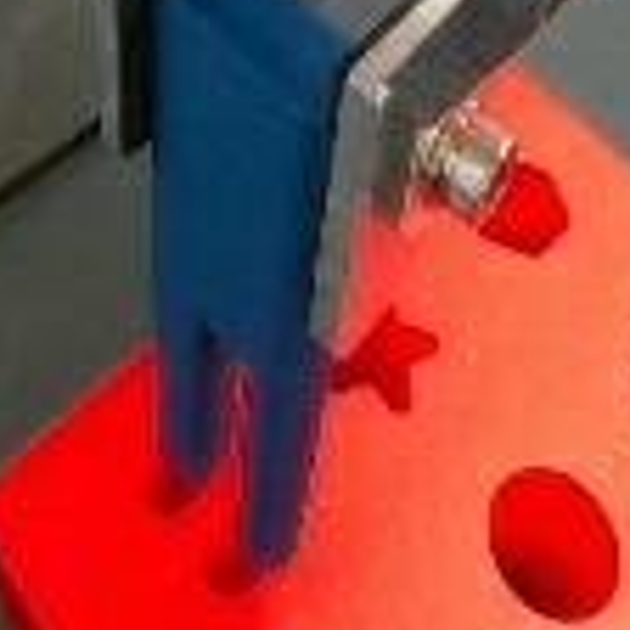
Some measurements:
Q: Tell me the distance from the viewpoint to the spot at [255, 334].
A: Its depth is about 6.0 inches.
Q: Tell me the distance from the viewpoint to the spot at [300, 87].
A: Its depth is about 4.9 inches.
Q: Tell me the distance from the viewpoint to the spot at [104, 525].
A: Its depth is about 9.1 inches.
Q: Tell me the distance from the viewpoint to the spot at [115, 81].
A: Its depth is about 5.6 inches.
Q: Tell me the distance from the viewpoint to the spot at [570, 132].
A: Its depth is about 12.9 inches.
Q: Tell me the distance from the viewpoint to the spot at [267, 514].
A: Its depth is about 7.2 inches.
